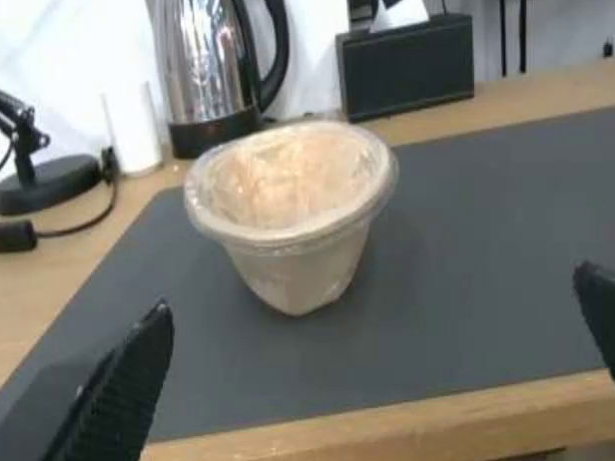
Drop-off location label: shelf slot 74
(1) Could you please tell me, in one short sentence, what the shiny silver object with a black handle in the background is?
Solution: It is a kettle.
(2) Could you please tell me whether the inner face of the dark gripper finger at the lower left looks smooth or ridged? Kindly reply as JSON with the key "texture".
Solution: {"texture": "ridged"}
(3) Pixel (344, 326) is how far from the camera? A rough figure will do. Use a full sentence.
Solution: The depth of pixel (344, 326) is 32 centimeters.
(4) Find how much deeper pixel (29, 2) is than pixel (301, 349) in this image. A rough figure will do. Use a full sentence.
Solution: The camera's distance to pixel (29, 2) is greater than its distance to pixel (301, 349) by 55 centimeters.
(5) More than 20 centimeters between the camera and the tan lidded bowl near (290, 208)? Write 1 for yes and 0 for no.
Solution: 1
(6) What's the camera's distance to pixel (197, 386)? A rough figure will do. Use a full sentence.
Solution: From where the picture was taken, pixel (197, 386) is about 31 centimeters away.
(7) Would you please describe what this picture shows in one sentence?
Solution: A pale bowl-shaped container sits on a dark mat on a wooden table, with a shiny metal kettle, a white cylinder and a black box behind it, and dark gripper fingers at the edges.
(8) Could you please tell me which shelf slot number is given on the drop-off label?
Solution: Shelf slot 74
